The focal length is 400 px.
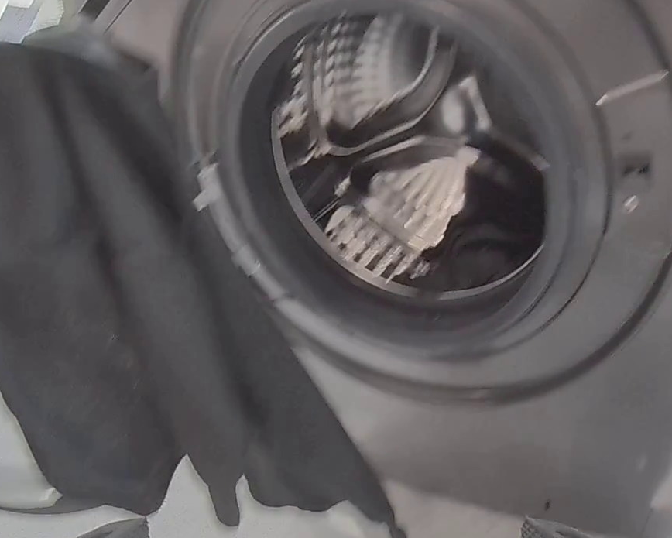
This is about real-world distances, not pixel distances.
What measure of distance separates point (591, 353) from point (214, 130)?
398mm

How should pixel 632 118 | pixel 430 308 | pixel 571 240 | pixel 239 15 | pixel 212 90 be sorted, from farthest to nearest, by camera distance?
pixel 430 308
pixel 212 90
pixel 239 15
pixel 571 240
pixel 632 118

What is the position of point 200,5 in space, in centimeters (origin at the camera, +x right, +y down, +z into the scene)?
(-11.3, -23.0, 30.9)

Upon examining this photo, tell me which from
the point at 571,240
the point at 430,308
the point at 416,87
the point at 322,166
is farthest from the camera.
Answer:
the point at 322,166

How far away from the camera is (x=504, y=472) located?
1.373ft

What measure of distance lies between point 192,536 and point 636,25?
0.859m

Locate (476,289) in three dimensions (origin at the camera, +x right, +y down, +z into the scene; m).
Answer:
(0.146, 0.019, 0.407)

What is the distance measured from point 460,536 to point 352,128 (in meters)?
0.638

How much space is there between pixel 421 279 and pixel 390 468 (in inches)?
11.64

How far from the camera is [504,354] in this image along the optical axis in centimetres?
34.2

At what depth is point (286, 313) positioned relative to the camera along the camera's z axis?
1.617 ft

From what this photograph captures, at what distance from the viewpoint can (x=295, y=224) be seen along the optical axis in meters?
0.466

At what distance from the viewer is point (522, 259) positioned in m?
0.425

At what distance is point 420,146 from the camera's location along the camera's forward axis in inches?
23.38

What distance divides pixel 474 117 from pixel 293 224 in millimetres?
287

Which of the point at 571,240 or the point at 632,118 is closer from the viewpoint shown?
the point at 632,118

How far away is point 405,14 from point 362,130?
1.327 ft

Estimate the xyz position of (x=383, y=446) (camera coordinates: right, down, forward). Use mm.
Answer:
(69, 248, 530)

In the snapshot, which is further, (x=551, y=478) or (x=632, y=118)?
(x=551, y=478)

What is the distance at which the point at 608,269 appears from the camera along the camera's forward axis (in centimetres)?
25.2

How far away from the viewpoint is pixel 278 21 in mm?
282

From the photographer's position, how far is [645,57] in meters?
0.177

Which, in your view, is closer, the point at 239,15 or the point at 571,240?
the point at 571,240
